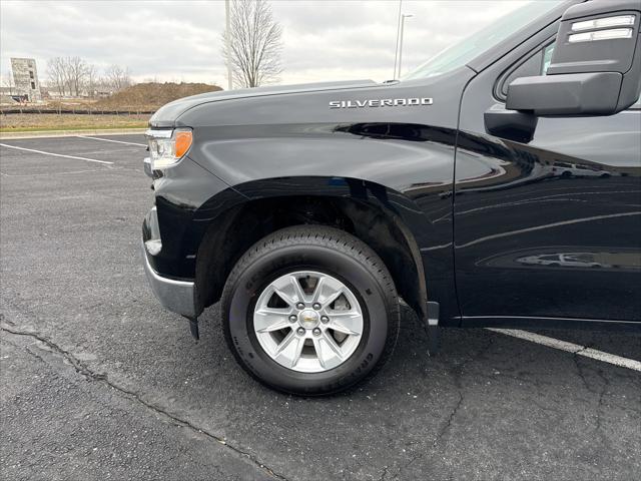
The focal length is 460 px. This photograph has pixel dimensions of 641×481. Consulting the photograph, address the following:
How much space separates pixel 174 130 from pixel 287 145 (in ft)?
1.81

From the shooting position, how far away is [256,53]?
26828mm

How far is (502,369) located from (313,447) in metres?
1.24

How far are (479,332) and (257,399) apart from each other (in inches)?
61.3

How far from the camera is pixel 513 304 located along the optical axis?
2.16 metres

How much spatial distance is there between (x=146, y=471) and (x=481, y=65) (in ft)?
7.26

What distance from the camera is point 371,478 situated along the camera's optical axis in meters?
1.86

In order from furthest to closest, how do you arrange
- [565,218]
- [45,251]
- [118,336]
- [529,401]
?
[45,251]
[118,336]
[529,401]
[565,218]

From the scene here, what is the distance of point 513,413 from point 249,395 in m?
1.32

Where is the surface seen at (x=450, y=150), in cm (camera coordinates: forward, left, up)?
(199, -56, 39)

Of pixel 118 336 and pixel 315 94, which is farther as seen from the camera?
pixel 118 336

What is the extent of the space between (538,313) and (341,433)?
3.55ft

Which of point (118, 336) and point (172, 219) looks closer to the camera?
point (172, 219)

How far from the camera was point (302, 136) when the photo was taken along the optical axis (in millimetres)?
2064

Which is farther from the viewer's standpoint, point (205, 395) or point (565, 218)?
point (205, 395)

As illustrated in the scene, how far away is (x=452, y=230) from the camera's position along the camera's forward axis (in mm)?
2053

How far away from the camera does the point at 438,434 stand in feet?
6.93

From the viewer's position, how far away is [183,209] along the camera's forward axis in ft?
7.11

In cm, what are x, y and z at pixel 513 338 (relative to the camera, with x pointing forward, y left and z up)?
(297, -125, -63)

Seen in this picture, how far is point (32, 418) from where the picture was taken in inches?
84.7

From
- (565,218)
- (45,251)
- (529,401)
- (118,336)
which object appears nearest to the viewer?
(565,218)

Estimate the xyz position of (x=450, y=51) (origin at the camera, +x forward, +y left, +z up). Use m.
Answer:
(2.60, -0.73, 1.07)

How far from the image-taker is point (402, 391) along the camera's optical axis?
7.93ft
